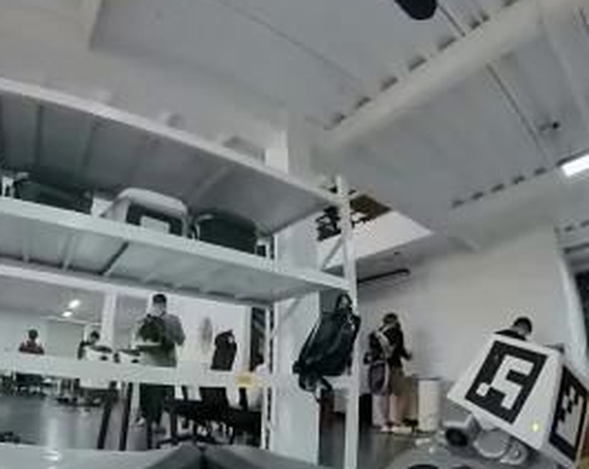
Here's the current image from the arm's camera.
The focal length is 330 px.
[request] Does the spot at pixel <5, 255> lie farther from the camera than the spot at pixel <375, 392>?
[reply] nope
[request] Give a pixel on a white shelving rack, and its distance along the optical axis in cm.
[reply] <89, 224>, 88 cm
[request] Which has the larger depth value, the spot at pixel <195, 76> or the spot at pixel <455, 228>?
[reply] spot at pixel <455, 228>
